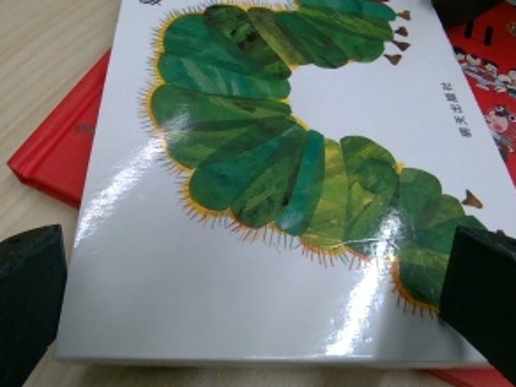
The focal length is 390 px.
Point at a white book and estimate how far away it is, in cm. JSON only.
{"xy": [244, 257], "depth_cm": 9.7}
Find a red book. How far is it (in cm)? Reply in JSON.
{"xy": [59, 140], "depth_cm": 12.7}
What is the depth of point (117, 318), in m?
0.089
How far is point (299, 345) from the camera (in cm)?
8.9
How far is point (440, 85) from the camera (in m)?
0.135
